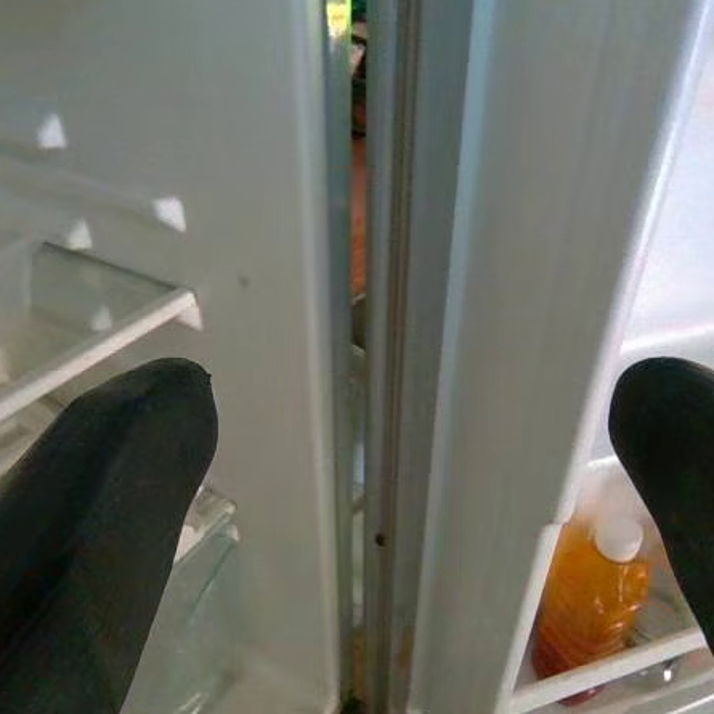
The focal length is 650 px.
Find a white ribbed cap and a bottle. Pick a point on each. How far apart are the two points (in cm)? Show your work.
White ribbed cap: at (616, 536), depth ~ 42.8 cm
Bottle: at (596, 589), depth ~ 44.3 cm
Offset across the image ~ 4.2 cm
Depth offset = 44.3 - 42.8 = 1.5 cm
Total distance = sqrt(offset across the image**2 + depth offset**2) = sqrt(4.2**2 + 1.5**2) = 4.5 cm
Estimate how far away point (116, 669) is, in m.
0.069
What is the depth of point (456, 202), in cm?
26.6
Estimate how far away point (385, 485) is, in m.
0.375
